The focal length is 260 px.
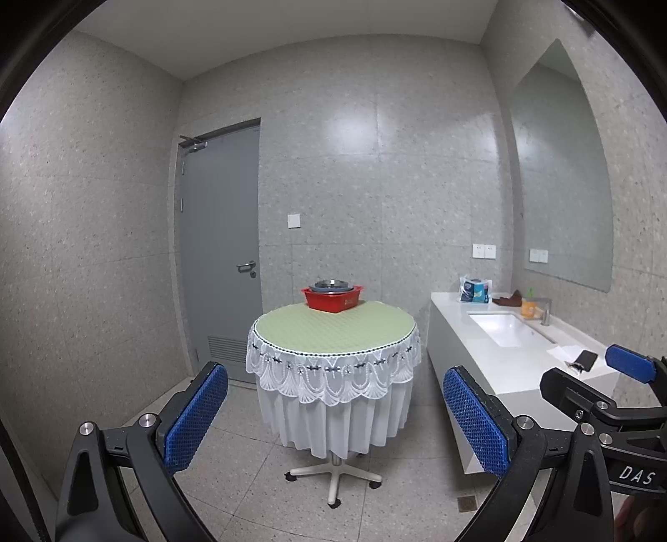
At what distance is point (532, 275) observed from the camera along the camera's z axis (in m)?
1.269

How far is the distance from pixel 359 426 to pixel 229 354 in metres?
1.601

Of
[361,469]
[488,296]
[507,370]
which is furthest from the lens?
[488,296]

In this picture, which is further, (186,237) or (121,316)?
(186,237)

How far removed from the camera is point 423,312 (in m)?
1.757

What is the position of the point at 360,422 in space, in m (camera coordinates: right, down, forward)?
(0.083, 0.388, 0.689)

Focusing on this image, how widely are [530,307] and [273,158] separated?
73.61 inches

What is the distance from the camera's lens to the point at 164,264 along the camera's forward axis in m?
1.799

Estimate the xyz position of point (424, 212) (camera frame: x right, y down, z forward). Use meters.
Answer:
(0.619, -0.503, 1.626)

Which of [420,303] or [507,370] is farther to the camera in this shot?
[420,303]

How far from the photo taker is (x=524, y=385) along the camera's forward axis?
0.568 metres

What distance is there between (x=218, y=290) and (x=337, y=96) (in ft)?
5.623

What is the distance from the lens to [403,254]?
170.5 centimetres

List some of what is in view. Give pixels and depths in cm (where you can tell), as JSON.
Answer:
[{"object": "sink", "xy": [506, 329]}, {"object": "dark phone", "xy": [586, 359]}, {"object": "white vanity counter", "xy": [500, 358]}, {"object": "round table", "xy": [333, 333]}, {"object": "orange bottle", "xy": [530, 307], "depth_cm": 111.3}, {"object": "red plastic basin", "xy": [332, 299], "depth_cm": 112.8}]

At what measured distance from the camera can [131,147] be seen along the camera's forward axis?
4.148ft

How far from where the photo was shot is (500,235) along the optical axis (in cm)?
154.2

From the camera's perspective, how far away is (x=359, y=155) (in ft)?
5.238

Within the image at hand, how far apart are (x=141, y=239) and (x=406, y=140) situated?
201.8cm
